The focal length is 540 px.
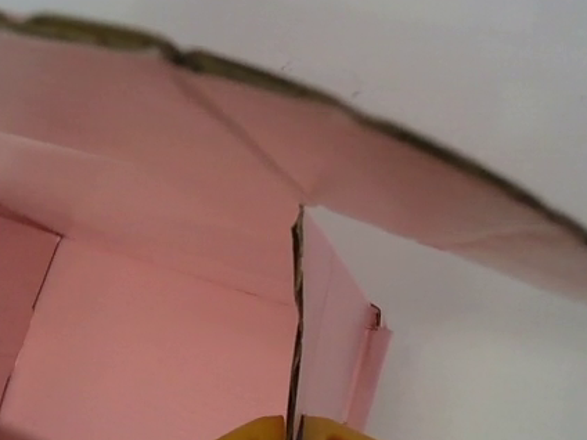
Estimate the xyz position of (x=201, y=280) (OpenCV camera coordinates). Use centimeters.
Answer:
(-3.9, 2.6, 23.1)

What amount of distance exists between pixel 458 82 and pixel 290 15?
9.3cm

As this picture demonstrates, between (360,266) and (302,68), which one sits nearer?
(360,266)

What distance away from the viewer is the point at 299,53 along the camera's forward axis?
271 mm

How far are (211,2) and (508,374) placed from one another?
9.20 inches

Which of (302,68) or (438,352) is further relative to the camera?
(302,68)

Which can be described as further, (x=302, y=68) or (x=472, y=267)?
(x=302, y=68)

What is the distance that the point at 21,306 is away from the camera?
23.8 cm

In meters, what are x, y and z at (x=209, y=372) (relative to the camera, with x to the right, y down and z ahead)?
(-0.034, 0.063, 0.219)

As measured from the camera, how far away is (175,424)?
0.217 m

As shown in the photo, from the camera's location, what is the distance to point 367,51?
26.4 centimetres

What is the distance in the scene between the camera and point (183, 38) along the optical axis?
0.288 m

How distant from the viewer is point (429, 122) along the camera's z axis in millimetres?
245

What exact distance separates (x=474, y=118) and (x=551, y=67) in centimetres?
4.2

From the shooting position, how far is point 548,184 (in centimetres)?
22.6

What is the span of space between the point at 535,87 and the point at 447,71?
39 millimetres

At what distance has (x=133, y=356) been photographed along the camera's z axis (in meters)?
0.228

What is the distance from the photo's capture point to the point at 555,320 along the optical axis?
8.16 inches

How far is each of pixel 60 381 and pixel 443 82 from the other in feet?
0.716

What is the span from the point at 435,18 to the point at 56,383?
243 mm

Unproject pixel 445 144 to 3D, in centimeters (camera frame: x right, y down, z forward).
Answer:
(6.6, -3.3, 23.7)
